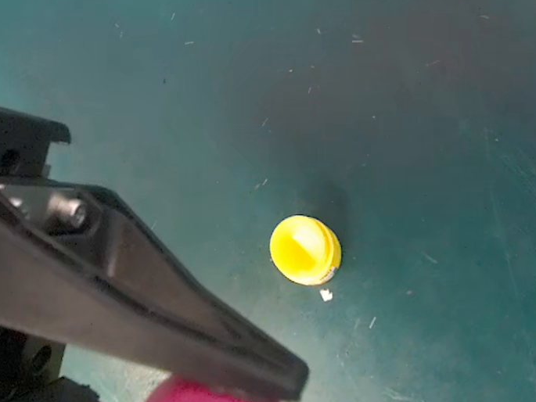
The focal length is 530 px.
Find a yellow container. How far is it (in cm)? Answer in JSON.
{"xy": [303, 244], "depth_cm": 27.9}
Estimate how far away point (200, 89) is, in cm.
36.8
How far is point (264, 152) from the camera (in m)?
0.34
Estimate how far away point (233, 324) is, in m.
0.11
